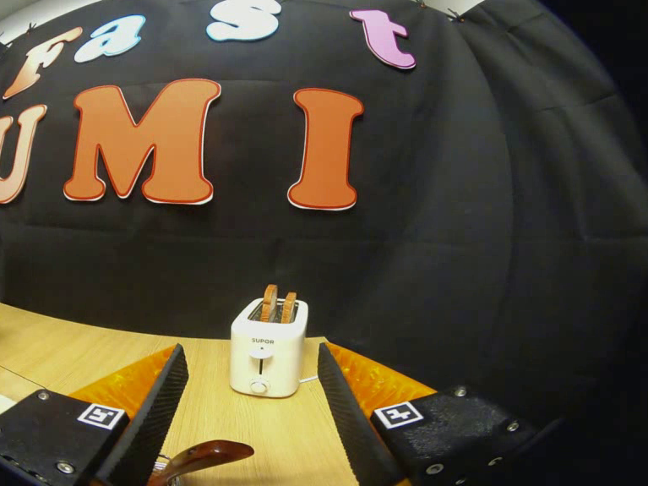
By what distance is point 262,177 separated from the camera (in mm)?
551

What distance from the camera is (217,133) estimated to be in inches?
19.71

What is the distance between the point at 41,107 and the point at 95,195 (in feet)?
1.250

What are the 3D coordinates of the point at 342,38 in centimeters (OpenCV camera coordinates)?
(10.5, -62.8, 55.5)

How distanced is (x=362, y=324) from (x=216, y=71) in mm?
791

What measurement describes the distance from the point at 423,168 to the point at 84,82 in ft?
3.004

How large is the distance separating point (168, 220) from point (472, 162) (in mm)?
748

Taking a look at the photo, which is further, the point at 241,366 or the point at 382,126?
the point at 382,126

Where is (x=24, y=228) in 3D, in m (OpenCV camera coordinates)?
(-0.765, -0.029, 0.379)

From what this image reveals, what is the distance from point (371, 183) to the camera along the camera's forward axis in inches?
25.00

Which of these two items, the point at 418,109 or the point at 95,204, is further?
the point at 418,109

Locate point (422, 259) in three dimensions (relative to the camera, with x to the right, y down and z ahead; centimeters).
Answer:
(23.8, 4.7, 62.5)

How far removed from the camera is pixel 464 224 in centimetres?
58.6

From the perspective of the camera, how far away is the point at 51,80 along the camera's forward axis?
31.8 cm

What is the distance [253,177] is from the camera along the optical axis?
54.6 centimetres

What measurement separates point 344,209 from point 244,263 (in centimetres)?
26.6

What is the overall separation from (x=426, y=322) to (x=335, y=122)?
1.870ft

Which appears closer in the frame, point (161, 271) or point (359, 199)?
point (161, 271)

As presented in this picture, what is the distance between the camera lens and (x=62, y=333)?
1.410 ft

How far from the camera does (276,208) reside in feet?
1.891

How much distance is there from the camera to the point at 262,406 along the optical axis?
1.335 feet
